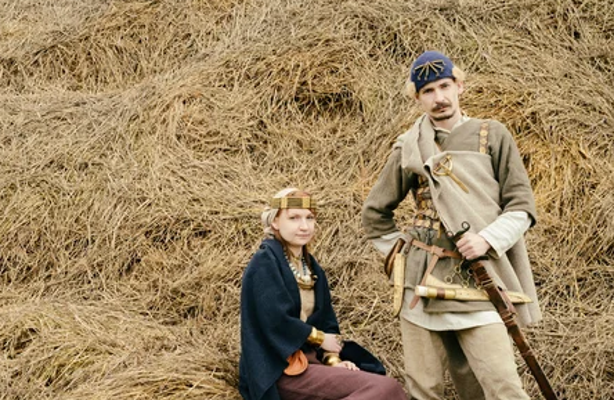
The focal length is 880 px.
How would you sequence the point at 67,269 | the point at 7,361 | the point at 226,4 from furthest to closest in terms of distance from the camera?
the point at 226,4, the point at 67,269, the point at 7,361

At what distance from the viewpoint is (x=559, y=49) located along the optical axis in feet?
19.9

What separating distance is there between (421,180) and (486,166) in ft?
0.92

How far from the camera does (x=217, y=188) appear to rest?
567cm

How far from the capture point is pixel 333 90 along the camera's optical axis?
617 centimetres

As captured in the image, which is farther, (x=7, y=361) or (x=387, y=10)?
(x=387, y=10)

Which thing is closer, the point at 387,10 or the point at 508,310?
the point at 508,310

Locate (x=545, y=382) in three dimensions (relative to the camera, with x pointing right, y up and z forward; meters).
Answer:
(0.92, -0.71, 3.45)

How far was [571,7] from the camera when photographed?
6.33 m

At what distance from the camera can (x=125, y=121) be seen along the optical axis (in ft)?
20.1

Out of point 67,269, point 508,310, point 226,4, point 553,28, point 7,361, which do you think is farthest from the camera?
point 226,4

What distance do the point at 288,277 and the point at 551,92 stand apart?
2.69m

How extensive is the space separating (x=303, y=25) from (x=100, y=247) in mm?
2362

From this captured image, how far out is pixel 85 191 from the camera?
567 cm

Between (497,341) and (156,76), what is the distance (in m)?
4.10

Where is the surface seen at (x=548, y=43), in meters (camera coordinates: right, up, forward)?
(1.63, 1.06, 6.11)

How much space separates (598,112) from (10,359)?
3.72 m

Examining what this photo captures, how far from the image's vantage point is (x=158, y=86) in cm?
643

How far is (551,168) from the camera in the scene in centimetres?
533

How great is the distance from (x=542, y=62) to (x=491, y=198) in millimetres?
2736

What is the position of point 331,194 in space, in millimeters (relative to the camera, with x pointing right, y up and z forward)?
(151, 34, 5561)

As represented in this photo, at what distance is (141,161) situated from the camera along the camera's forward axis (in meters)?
5.84

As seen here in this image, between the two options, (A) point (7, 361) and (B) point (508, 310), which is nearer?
(B) point (508, 310)
